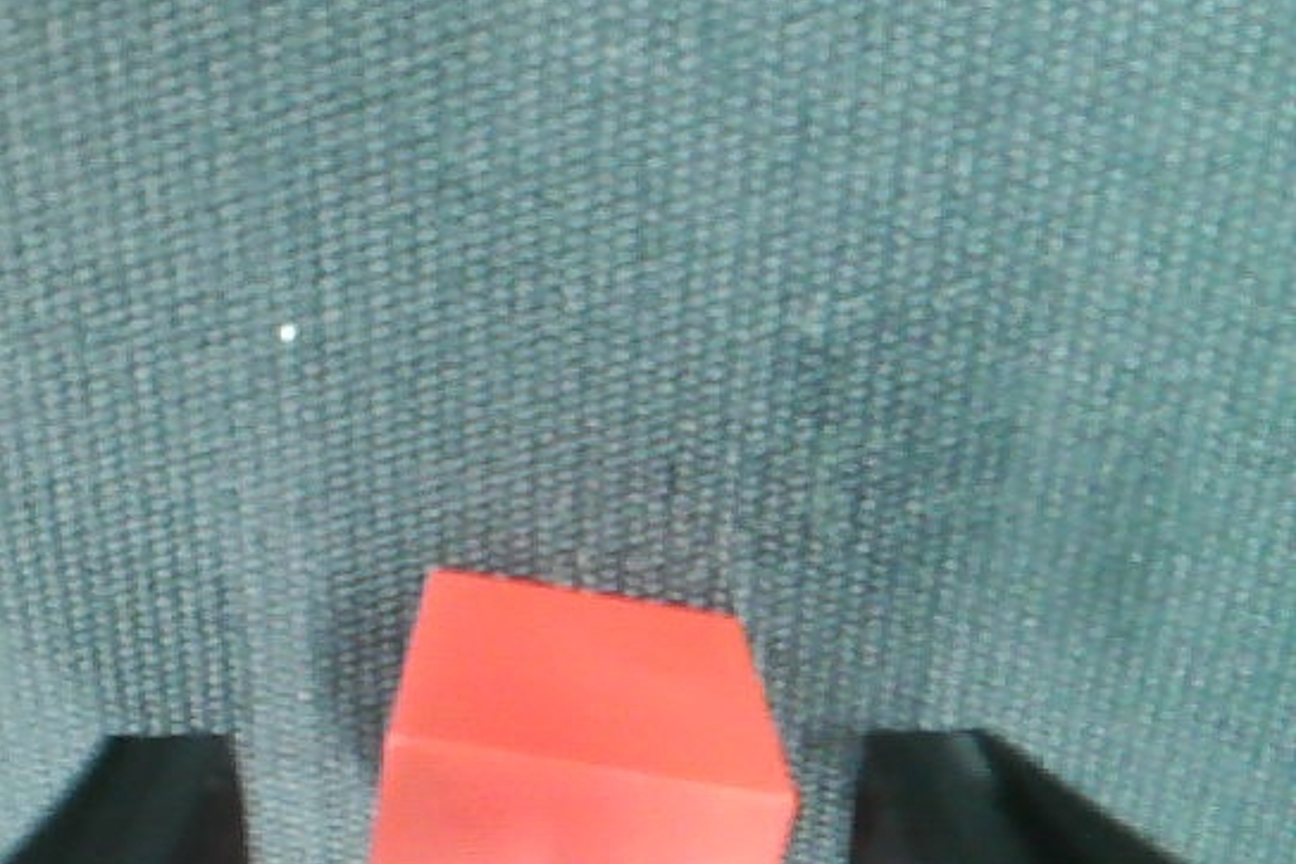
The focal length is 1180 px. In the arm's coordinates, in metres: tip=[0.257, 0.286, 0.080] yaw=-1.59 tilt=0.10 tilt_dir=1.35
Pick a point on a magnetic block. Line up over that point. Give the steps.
Magnetic block: pixel (570, 855)
Where the gripper would land: (532, 788)
Offset right in the image ≈ 0.005 m
Offset up in the image ≈ 0.007 m, ignoring height (the point only appears below the landing spot because of the viewpoint)
Image right, in the arm's axes = (cos(yaw), sin(yaw)) = (cos(-1.59), sin(-1.59)) = (-0.019, -1.000)
Image up, in the arm's axes = (-sin(yaw), cos(yaw)) = (1.000, -0.019)
Move = offset right · image right + offset up · image up = 0.005 · (-0.019, -1.000) + 0.007 · (1.000, -0.019) = (0.007, -0.005) m
Target = tip + move = (0.257, 0.286) + (0.007, -0.005) = (0.264, 0.281) m
Distance to move = √(0.007² + (-0.005)²) = 0.009 m
Lined up before moving (within 0.02 m)? 0.009 < 0.02, so yes
